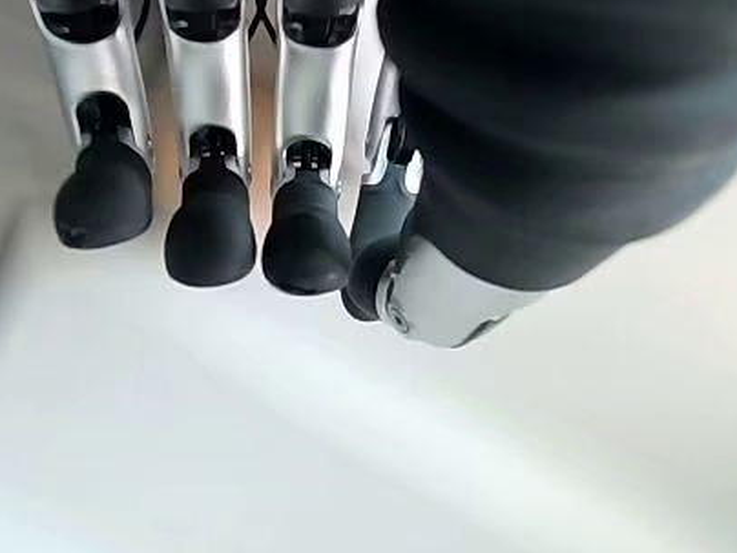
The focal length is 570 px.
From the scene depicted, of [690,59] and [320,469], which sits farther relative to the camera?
[320,469]

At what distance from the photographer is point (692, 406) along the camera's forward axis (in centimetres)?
112.9

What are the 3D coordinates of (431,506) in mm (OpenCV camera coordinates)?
(106, 400, 1010)

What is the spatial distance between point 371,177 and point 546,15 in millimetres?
155

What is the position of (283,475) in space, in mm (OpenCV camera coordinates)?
(-146, 339, 959)

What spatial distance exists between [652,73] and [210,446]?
97.1 cm

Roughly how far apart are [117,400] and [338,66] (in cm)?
91.6

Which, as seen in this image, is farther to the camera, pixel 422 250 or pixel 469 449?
pixel 469 449

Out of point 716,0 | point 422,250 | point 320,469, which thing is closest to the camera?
point 716,0

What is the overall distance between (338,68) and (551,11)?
0.310ft

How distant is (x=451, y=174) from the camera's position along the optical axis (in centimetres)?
10.3

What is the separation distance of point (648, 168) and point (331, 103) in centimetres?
9.2

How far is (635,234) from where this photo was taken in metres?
0.107

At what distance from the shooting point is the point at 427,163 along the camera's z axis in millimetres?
105

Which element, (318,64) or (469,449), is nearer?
(318,64)

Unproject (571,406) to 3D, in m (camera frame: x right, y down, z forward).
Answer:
(0.385, 0.249, 1.150)

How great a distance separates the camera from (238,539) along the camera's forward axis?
35.17 inches

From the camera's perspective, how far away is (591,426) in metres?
1.152

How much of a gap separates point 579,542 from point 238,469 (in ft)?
2.024

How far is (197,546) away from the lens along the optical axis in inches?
34.25

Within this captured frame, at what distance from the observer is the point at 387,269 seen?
0.173m

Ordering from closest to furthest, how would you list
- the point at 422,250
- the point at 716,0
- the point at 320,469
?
the point at 716,0 < the point at 422,250 < the point at 320,469

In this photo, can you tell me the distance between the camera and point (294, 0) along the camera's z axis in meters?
0.138
